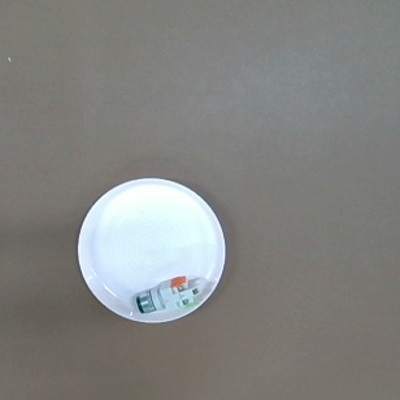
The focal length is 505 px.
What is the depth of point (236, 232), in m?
0.64
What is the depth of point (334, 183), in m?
0.62
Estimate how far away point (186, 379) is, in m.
0.68
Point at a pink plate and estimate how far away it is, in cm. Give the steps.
Pixel: (146, 229)
Edge pixels: (78, 250), (225, 250)
Size in pixels = 225 - 78 = 147 px
Physical size ~ 18.5 cm
Depth = focal length * physical size / size in pixels = 505 * 18.5 / 147 = 63.6 cm
